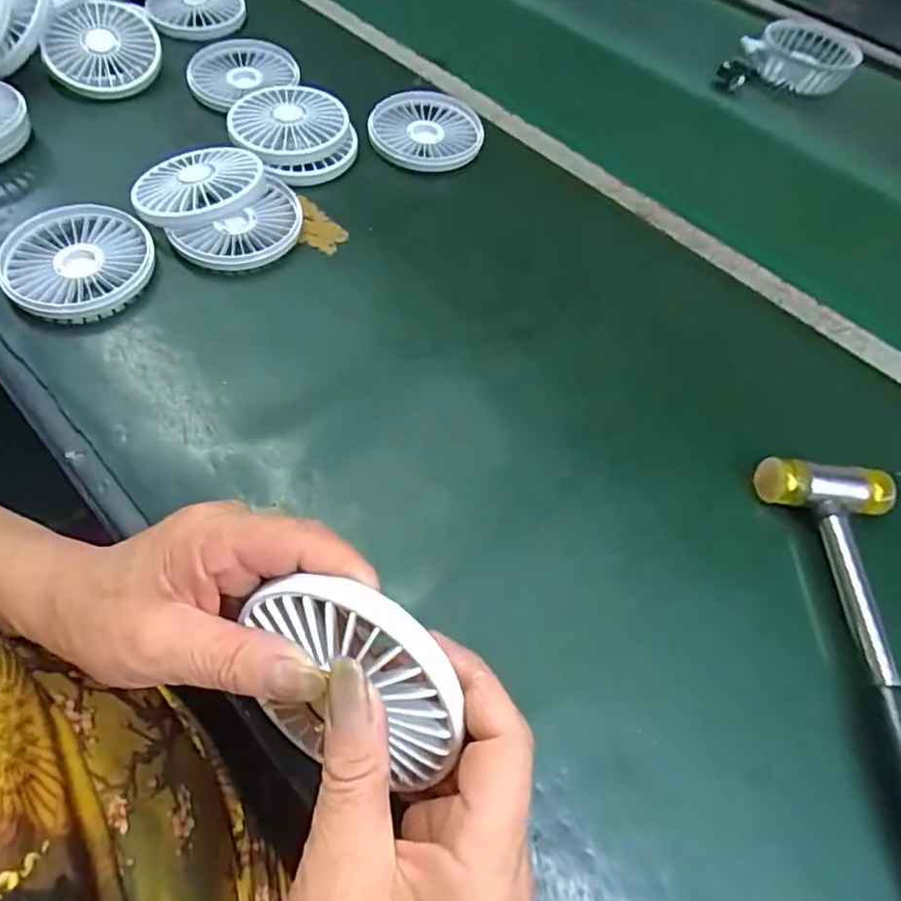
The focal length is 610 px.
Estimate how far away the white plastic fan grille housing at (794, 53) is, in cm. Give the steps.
Edge pixels: (743, 36), (851, 75)
True size ≈ 11.8 cm
Size in the image = √((851 - 743)² + (75 - 36)²) = 115 px
Distance from the camera = focal length × true size / size in the image = 610 × 11.8 / 115 = 62.6 cm
